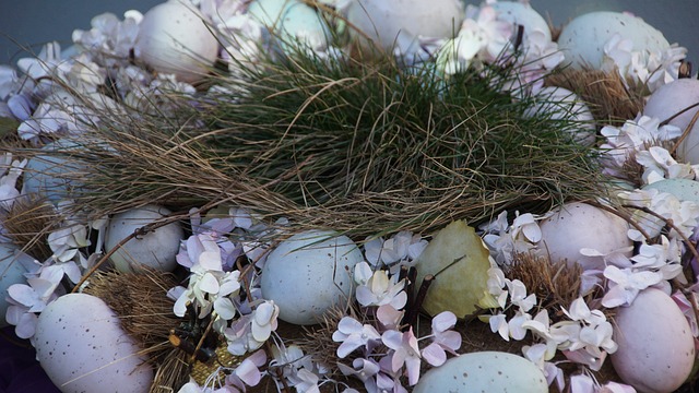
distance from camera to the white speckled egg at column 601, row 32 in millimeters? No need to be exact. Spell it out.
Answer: seven hundred twelve millimetres
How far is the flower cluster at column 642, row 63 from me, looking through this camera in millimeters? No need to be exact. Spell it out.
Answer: six hundred ninety-four millimetres
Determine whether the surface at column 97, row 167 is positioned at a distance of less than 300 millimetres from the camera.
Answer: no
